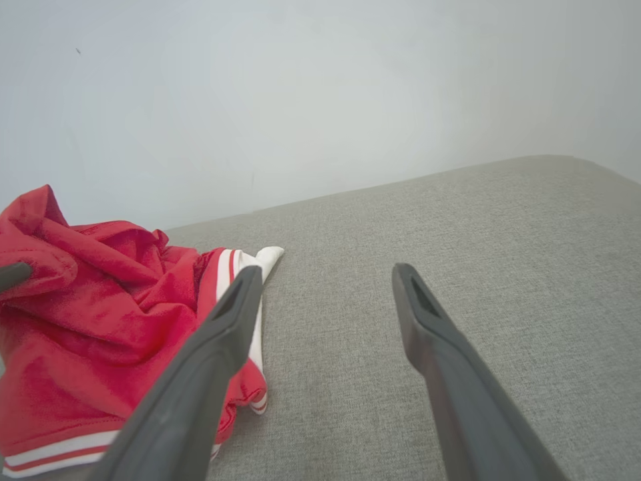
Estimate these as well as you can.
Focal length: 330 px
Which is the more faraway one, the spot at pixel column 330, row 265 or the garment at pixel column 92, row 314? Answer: spot at pixel column 330, row 265
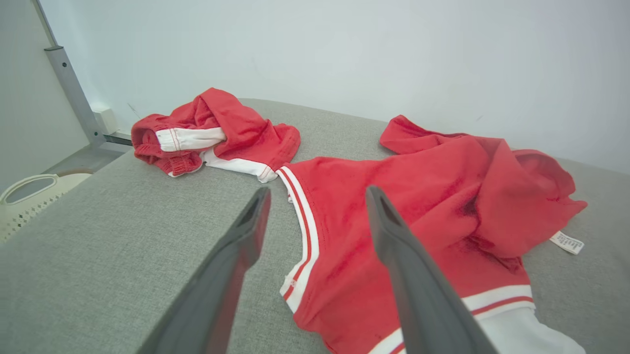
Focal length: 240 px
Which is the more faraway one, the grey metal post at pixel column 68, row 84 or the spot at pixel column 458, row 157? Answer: grey metal post at pixel column 68, row 84
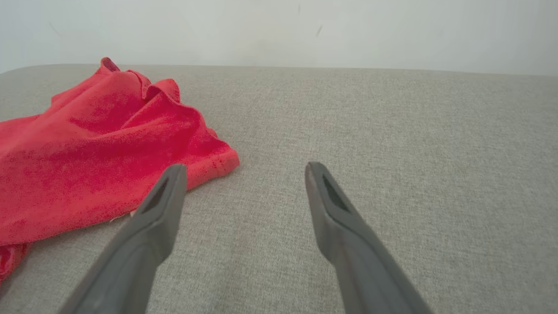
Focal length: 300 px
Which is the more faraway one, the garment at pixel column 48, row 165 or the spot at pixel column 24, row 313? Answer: garment at pixel column 48, row 165
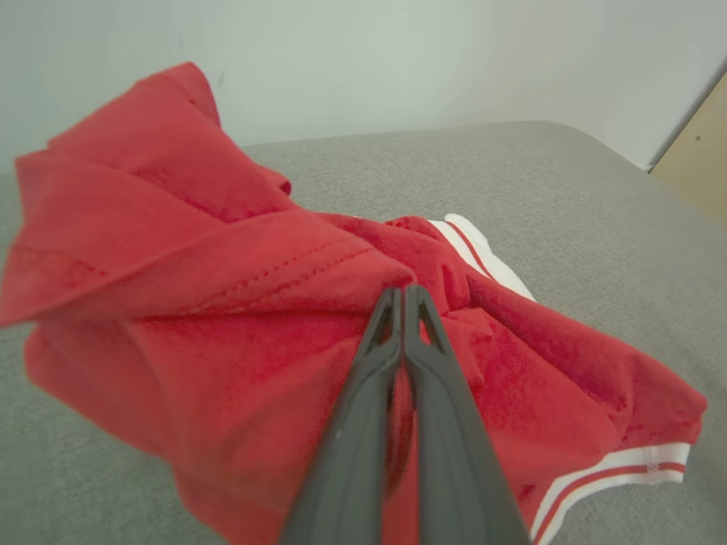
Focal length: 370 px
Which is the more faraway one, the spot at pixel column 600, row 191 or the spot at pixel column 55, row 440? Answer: spot at pixel column 600, row 191
